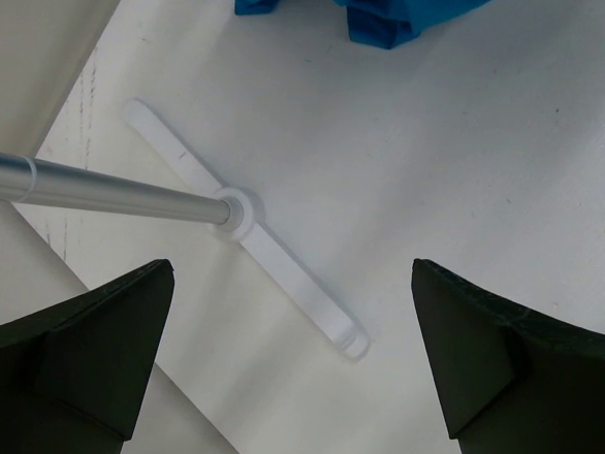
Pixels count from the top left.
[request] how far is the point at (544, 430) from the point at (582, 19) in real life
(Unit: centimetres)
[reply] 39 cm
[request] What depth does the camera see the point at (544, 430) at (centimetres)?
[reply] 7 cm
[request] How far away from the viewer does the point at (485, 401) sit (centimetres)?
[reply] 9 cm
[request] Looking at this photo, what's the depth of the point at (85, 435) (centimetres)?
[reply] 9 cm
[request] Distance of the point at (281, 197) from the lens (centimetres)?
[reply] 42 cm
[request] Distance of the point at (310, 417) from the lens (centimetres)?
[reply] 41 cm
